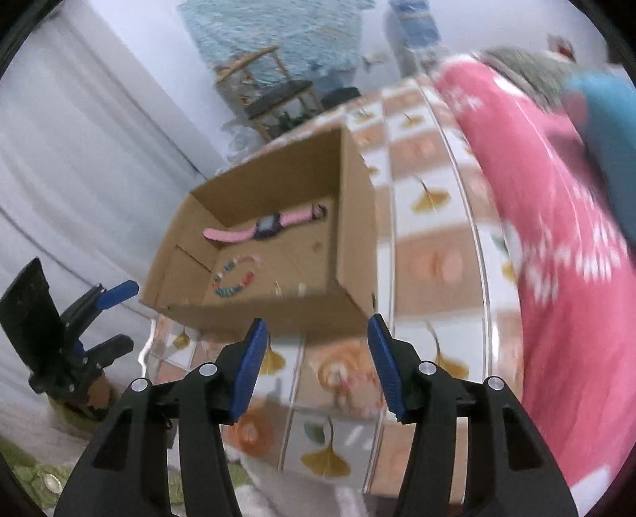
Of pixel (319,453) and pixel (165,440), the one in front from the camera's view is pixel (165,440).
In camera coordinates, pixel (204,200) has a depth of 16.6 inches.
The distance between the lens and pixel (487,101) is 11.5 inches.
Straight-line distance, pixel (249,218) to pixel (204,200): 3.8 inches.
